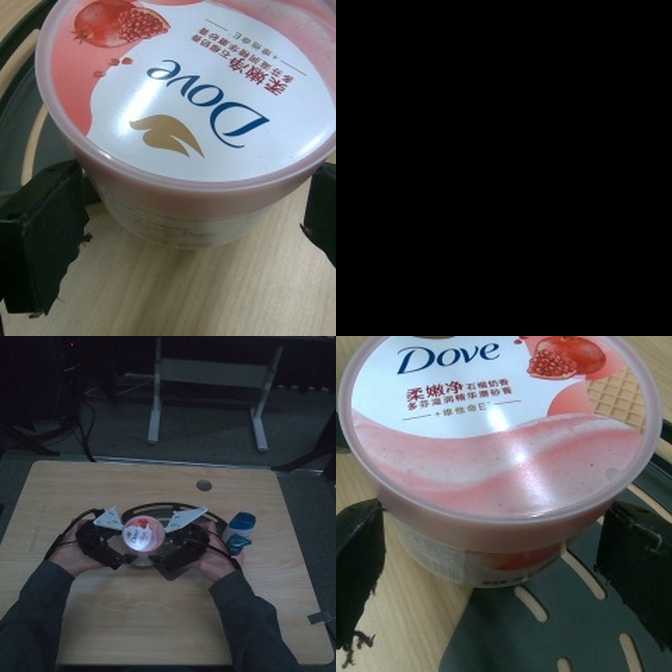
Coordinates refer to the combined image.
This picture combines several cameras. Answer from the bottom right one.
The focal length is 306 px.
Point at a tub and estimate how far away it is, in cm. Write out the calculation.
Position in the image: (502, 434)
Endpoints: (360, 461), (647, 461)
Apparent size = 647 - 360 = 287 px
Physical size ≈ 6.6 cm
Distance = focal length * physical size / apparent size = 306 * 6.6 / 287 = 7.0 cm
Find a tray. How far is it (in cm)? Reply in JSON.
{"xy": [585, 630], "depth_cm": 17.7}
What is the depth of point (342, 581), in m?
0.065
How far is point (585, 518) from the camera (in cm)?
6.9
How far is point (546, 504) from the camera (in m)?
0.064
